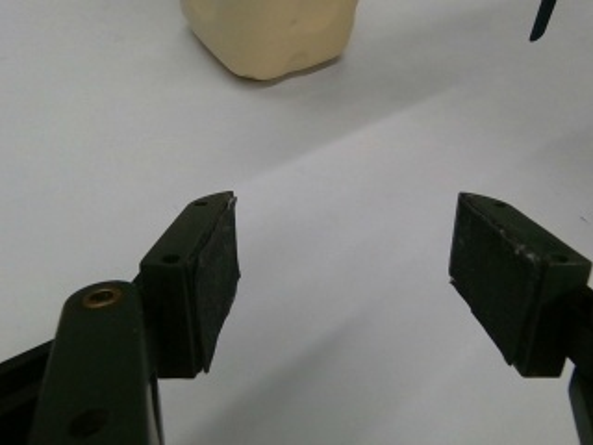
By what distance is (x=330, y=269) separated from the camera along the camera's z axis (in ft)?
0.551

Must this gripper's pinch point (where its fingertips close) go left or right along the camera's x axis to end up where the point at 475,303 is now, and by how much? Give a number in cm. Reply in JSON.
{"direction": "right", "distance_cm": 2.7}

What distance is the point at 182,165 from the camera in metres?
0.189

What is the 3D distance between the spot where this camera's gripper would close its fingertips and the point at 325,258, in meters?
0.061

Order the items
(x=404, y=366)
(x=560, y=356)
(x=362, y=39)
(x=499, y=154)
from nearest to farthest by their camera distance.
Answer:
1. (x=560, y=356)
2. (x=404, y=366)
3. (x=499, y=154)
4. (x=362, y=39)

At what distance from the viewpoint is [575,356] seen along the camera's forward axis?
0.236 feet

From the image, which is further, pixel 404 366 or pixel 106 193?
pixel 106 193

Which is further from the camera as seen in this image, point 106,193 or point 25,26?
point 25,26

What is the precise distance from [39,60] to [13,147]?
0.062 meters

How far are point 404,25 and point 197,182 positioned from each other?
0.203 m

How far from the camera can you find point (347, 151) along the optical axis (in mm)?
208

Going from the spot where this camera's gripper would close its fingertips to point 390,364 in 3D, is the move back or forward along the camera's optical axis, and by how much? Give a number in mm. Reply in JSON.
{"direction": "forward", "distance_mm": 38}

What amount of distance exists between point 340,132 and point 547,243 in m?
0.149

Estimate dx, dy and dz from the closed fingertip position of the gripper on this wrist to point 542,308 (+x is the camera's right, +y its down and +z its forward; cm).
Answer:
(3.1, 1.5, -3.6)

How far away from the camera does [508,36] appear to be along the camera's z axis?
0.982ft

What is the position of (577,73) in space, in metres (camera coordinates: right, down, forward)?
(0.208, -0.111, 0.284)

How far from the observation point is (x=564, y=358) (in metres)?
0.077

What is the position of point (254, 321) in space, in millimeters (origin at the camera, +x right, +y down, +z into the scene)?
(-15, 37, 152)

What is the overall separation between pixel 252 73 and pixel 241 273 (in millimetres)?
113

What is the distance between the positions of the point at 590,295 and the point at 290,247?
11.5 centimetres

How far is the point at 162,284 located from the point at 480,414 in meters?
0.129

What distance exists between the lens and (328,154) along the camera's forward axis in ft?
0.673

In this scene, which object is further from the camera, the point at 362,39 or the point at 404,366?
the point at 362,39

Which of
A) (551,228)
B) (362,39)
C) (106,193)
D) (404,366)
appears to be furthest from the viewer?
(362,39)

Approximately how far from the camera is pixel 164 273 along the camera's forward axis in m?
0.073

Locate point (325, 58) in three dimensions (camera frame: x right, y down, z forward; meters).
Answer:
(0.017, -0.096, 0.234)

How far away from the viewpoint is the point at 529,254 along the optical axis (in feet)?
0.249
